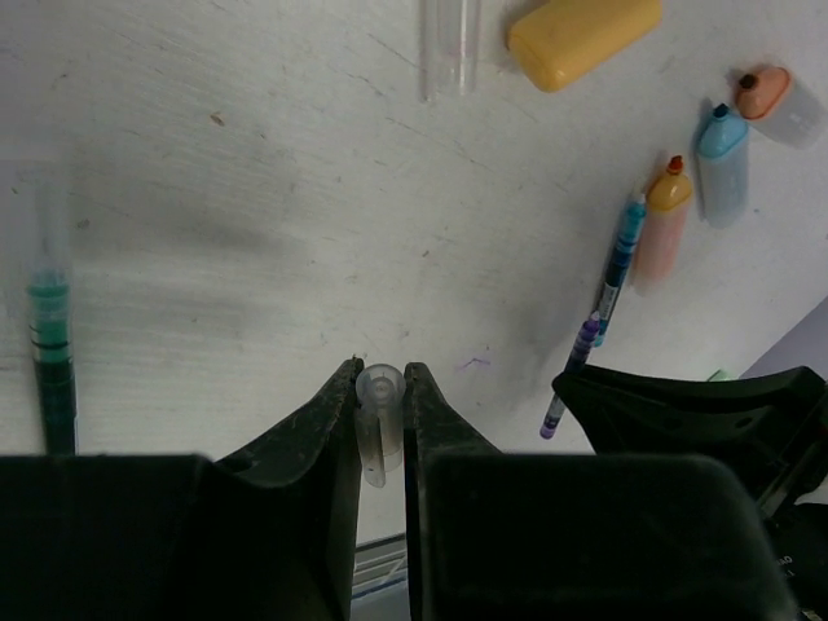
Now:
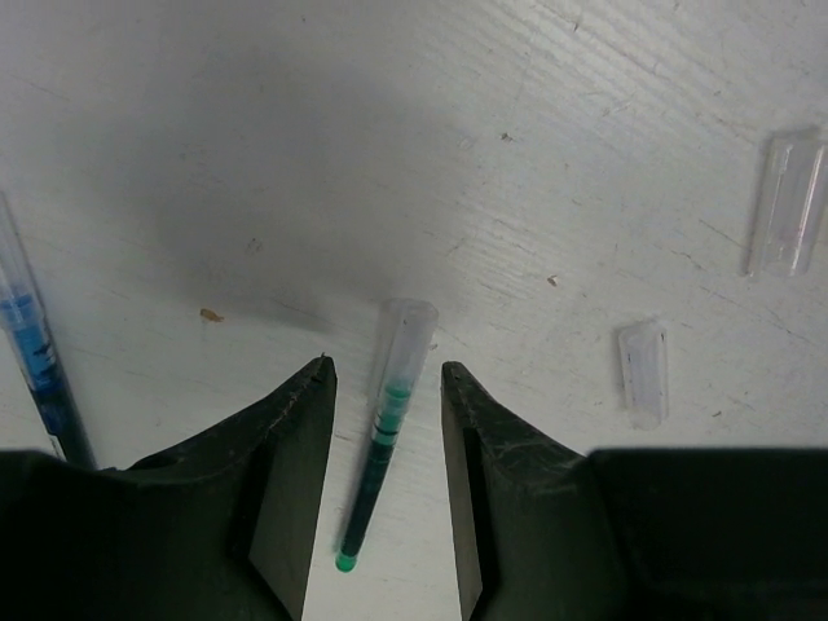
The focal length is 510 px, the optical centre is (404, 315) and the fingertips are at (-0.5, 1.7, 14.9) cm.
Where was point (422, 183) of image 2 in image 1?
out of view
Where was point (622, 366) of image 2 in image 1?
[325, 217]
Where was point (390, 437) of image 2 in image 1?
[61, 351]
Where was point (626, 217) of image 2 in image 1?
[287, 29]
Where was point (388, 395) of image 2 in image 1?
[36, 297]
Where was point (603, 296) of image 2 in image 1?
[284, 136]
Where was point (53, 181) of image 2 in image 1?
out of view
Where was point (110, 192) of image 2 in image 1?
out of view
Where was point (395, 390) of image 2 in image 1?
[39, 288]
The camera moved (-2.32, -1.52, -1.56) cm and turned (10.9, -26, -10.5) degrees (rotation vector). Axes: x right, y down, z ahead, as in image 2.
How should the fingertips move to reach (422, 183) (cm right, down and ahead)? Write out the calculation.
In image 1: out of view, so can't triangulate
Depth ≈ 13.7 cm
Right of the camera = (x - centre x) × depth / focal length = (422 - 404) × 13.7 / 510 = 0.5 cm
Down from the camera = (y - centre y) × depth / focal length = (183 - 315) × 13.7 / 510 = -3.5 cm
Offset = (right, down, depth) - fingertips = (0.5, -3.5, 13.7) - (-0.5, 1.7, 14.9) = (1.0, -5.2, -1.2) cm
Between the fingers? no
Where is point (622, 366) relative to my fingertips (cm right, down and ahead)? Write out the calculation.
In image 1: (325, 217)
Lens distortion: small
With the camera's turn undone = (325, 217) rotated by (-10.9, 26, 10.5) degrees = (571, 323)
Disparity in x = 571 - 622 = -51 px
Pixels from centre = 571 - 404 = 167 px
Depth = (focal length × move right - pixels from centre × move ahead) / disparity = (510 × (-2.32) - 167 × (-1.56)) / (-51) = (-1183.2 - (-260.52)) / (-51) = -922.68 / (-51) = 18.1 cm
Right of the camera = (x - centre x) × depth / focal length = (622 - 404) × 18.1 / 510 = 7.7 cm
Down from the camera = (y - centre y) × depth / focal length = (366 - 315) × 18.1 / 510 = 1.8 cm
Offset = (right, down, depth) - fingertips = (7.7, 1.8, 18.1) - (-0.5, 1.7, 14.9) = (8.2, 0.1, 3.2) cm
Between the fingers? no
